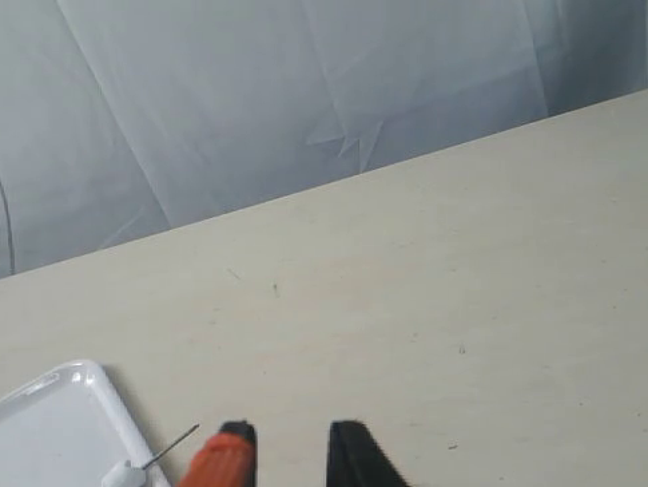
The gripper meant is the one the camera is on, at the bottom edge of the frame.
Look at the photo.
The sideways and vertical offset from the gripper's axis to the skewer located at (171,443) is 3 inches to the left and 6 inches down.
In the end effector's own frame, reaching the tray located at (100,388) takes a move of 5 inches to the left, 6 inches down and 13 inches forward.
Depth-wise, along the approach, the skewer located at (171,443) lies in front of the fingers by 10 inches.
